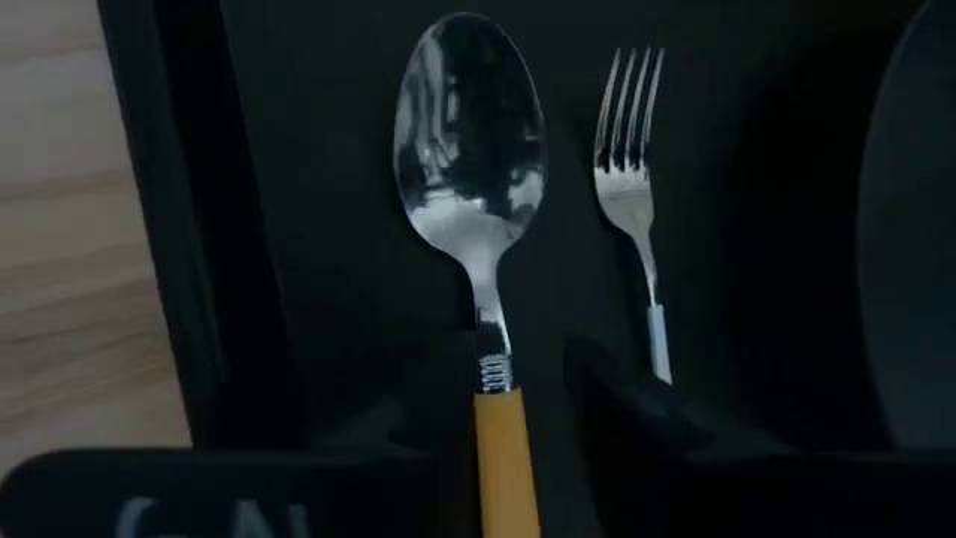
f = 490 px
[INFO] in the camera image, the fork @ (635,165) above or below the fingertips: above
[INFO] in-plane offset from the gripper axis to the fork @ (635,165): right by 1.6 inches; up by 1.4 inches
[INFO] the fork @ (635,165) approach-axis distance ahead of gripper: 2.5 inches
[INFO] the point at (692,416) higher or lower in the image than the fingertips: lower
